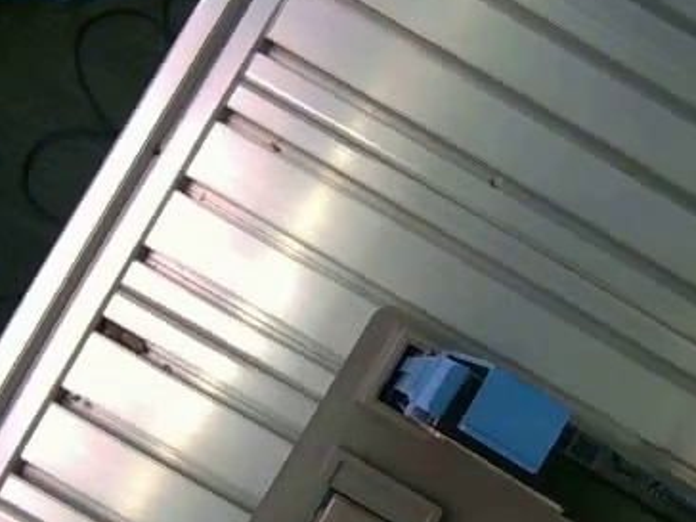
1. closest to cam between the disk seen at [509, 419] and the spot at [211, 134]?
The disk seen at [509, 419]
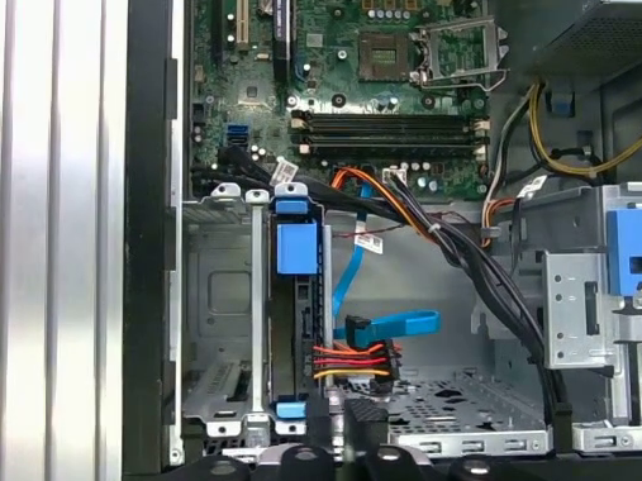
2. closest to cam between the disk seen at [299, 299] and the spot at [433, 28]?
The disk seen at [299, 299]
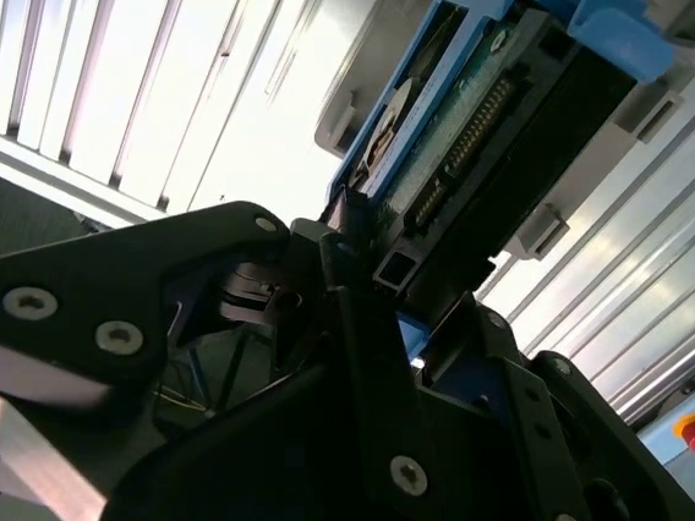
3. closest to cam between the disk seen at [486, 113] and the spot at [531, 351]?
The disk seen at [486, 113]
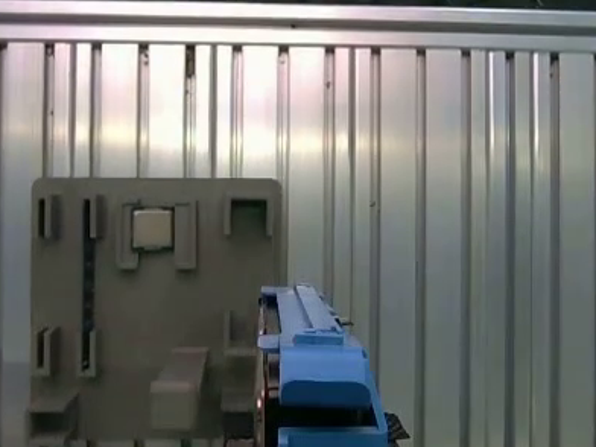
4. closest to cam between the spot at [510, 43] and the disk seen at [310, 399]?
The disk seen at [310, 399]
